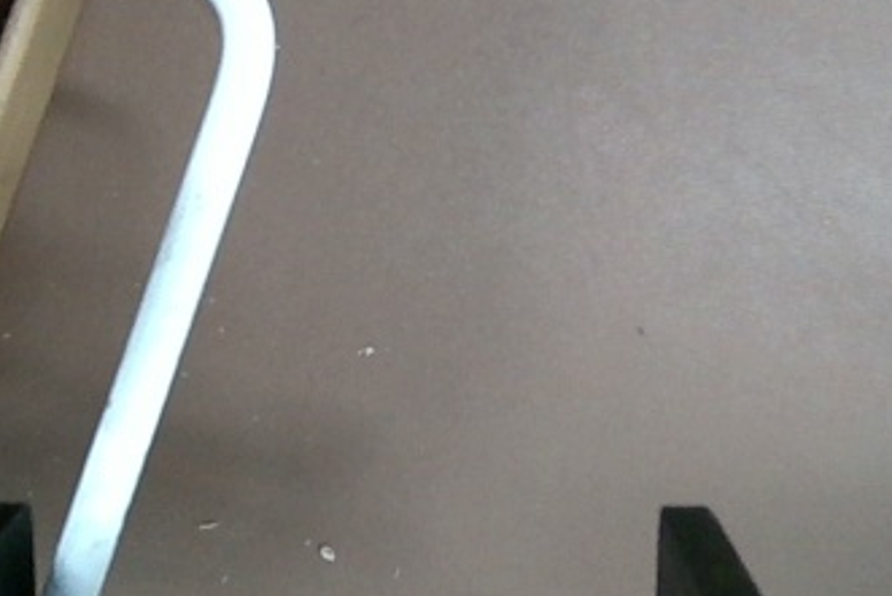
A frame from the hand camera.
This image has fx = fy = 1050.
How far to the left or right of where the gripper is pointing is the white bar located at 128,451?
The lateral shift required before the jaws line up with the white bar located at 128,451 is 2.7 cm left.
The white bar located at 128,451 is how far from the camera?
The photo places the white bar located at 128,451 at a depth of 13.7 cm.
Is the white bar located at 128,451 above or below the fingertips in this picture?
The white bar located at 128,451 appears above the fingertips in the picture.
